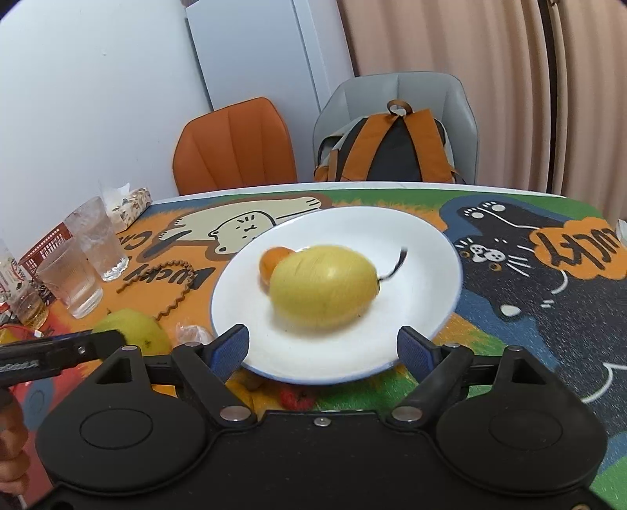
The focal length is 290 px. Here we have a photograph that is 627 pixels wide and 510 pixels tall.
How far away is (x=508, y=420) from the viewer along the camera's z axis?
47 mm

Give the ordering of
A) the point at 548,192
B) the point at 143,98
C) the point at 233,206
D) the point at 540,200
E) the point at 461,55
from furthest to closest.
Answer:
the point at 548,192, the point at 461,55, the point at 143,98, the point at 233,206, the point at 540,200

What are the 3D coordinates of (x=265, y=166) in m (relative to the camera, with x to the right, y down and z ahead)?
(-0.210, -0.341, 1.031)

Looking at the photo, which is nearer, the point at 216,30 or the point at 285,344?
the point at 285,344

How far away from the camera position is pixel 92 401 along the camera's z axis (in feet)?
0.156

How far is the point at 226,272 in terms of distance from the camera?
262 millimetres

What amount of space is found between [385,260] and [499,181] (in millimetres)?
1381

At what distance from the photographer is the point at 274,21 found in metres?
0.788

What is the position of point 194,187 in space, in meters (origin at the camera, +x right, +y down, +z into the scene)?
(-0.488, -0.272, 1.027)

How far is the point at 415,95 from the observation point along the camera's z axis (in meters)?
0.674

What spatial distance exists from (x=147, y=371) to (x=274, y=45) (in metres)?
1.132

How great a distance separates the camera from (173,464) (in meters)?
0.037

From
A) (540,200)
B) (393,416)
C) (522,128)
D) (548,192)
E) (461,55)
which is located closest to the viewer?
(393,416)

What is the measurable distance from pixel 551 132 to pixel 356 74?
3.359ft

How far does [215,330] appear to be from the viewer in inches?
7.98

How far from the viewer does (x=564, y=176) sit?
1068mm

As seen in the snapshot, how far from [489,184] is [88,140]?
173.5cm

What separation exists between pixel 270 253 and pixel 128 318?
13.8 cm

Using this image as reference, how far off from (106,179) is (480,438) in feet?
3.455

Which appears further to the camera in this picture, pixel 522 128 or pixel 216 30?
pixel 522 128

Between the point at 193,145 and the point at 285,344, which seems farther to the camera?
the point at 193,145

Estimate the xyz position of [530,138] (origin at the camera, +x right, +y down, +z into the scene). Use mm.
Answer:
(1005, -578, 1052)

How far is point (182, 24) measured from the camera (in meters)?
0.844
